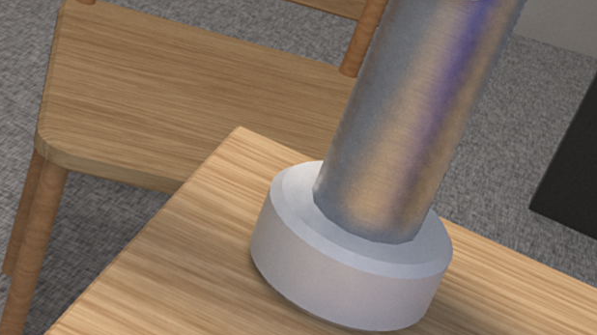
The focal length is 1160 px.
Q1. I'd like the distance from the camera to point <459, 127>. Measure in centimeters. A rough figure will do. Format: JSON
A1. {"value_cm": 45}

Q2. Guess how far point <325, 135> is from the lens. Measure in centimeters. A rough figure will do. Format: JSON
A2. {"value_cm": 146}

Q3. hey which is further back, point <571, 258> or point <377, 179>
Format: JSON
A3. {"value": "point <571, 258>"}

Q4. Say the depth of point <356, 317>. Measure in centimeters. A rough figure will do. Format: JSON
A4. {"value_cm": 46}

